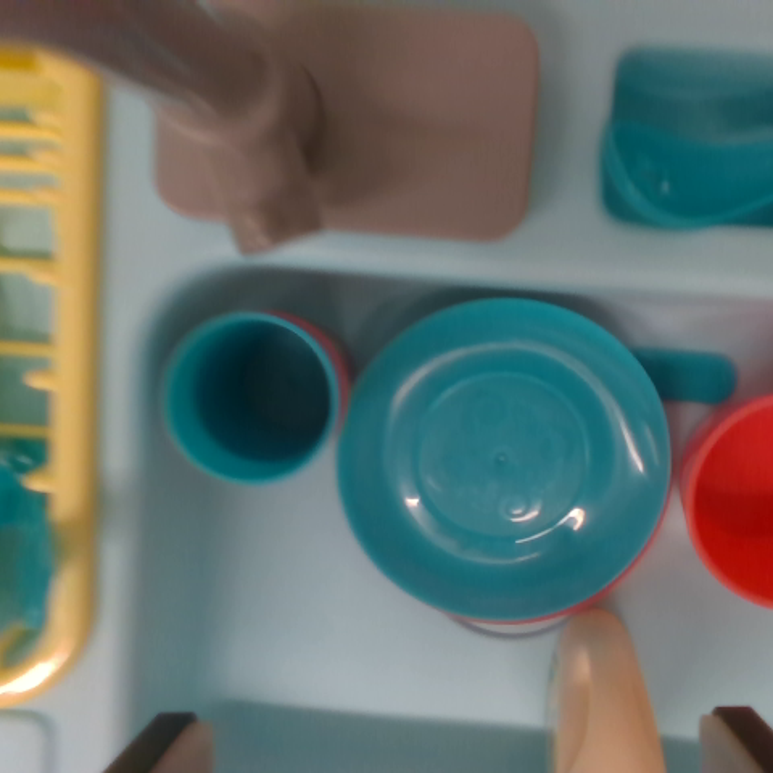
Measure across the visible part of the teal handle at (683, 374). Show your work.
Physical span: about 1.4 cm
Opposite edges: (681, 400), (685, 351)
Apparent span = sqrt((685 - 681)^2 + (400 - 351)^2) = 49 px
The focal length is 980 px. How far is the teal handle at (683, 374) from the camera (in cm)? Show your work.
Distance from the camera = focal length * physical span / apparent span = 980 * 1.4 / 49 = 28.0 cm
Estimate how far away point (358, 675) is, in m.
0.305
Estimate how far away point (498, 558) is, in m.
0.279
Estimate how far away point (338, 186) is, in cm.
23.8
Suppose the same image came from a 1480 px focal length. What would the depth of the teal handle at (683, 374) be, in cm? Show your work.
Distance from the camera = focal length * physical span / apparent span = 1480 * 1.4 / 49 = 42.3 cm
